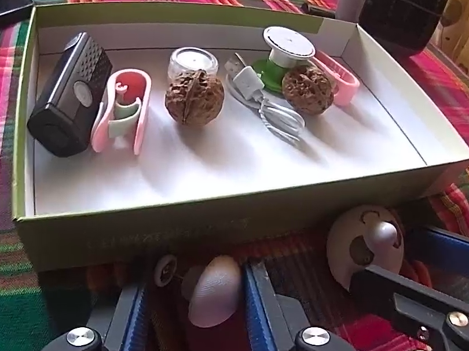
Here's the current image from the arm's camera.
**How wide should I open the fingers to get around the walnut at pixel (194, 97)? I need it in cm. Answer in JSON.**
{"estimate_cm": 2.8}

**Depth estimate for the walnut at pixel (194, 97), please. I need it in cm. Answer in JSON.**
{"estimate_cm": 16.5}

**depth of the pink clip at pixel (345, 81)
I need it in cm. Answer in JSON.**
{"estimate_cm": 21.4}

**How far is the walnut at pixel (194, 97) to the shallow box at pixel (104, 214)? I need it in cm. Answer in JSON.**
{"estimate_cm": 8.5}

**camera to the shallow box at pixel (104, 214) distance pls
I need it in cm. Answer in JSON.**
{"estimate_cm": 10.0}

